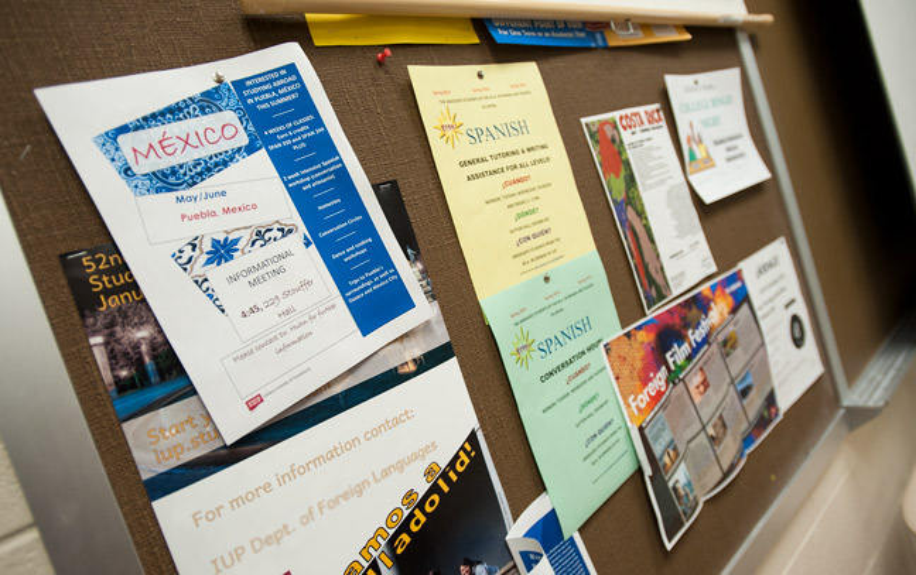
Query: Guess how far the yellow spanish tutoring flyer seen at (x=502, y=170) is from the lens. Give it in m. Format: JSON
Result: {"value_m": 0.79}
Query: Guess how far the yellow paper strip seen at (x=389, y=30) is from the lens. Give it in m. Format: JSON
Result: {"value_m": 0.72}
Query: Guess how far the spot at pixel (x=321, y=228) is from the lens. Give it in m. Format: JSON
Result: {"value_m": 0.64}
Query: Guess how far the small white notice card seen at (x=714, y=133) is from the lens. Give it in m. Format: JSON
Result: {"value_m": 1.15}
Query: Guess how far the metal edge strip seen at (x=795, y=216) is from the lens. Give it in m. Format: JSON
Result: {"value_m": 1.33}
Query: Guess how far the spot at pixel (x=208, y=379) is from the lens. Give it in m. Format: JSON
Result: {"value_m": 0.56}
